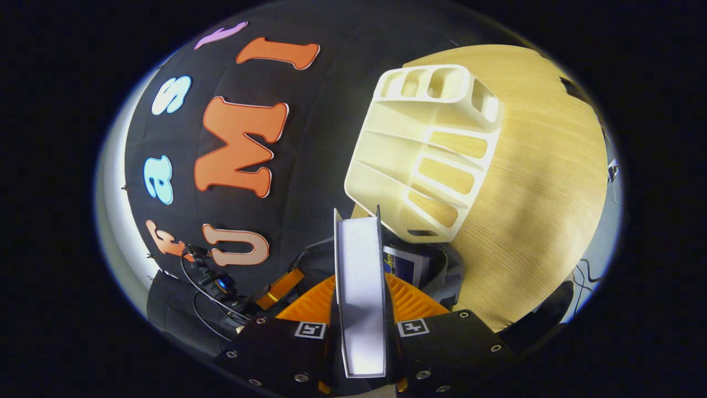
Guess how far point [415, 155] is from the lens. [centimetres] Approximately 49.0 centimetres.
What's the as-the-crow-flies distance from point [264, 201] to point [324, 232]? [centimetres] Approximately 27.7 centimetres.
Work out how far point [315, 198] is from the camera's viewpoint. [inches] Approximately 24.1 inches.
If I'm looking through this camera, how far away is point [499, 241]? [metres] Approximately 0.246 metres.
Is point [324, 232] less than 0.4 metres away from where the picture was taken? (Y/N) N.
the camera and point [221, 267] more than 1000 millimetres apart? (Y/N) N.
